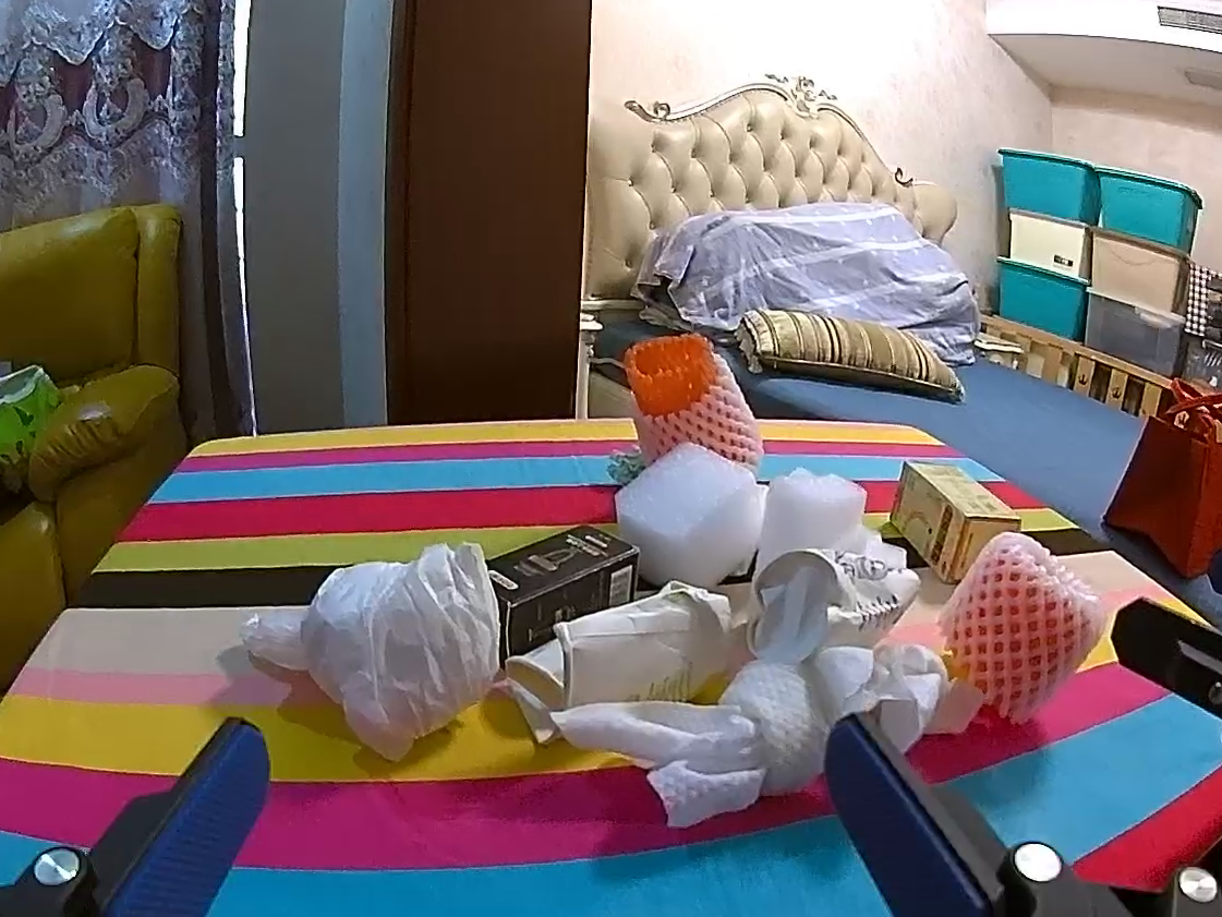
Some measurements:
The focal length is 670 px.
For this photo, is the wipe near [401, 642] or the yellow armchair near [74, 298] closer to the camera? wipe
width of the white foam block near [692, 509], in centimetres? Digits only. 7.4
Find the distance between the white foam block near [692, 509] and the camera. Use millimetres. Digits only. 341
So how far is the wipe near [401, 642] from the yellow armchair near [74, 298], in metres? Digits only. 1.537
